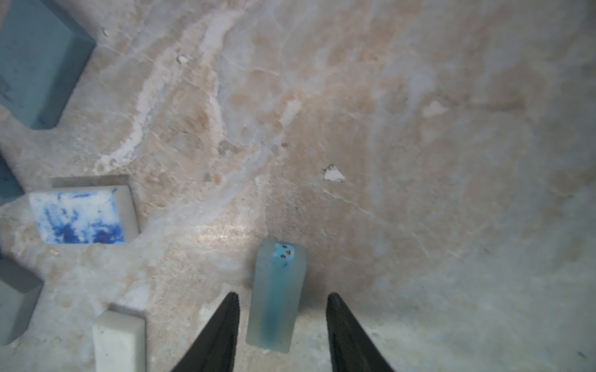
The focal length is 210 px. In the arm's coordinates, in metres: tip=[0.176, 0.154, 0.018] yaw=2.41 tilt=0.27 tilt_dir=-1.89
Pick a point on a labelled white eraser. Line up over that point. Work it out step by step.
Labelled white eraser: pixel (79, 214)
Going straight down, the gripper lands at: (286, 305)
Offset right in the picture ≈ -0.095 m
Offset up in the picture ≈ 0.037 m
Picture right, in the arm's axes = (cos(yaw), sin(yaw)) = (cos(2.41), sin(2.41)) = (-0.744, 0.668)
Picture up, in the arm's axes = (-sin(yaw), cos(yaw)) = (-0.668, -0.744)
Move = offset right × picture right + offset up × picture up = -0.095 × (-0.744, 0.668) + 0.037 × (-0.668, -0.744) = (0.046, -0.091) m
New position = tip + move = (0.176, 0.154) + (0.046, -0.091) = (0.222, 0.063) m
Distance to move = √(0.046² + (-0.091)²) = 0.102 m
Lined up before moving (within 0.02 m)? 0.102 ≥ 0.02, so no
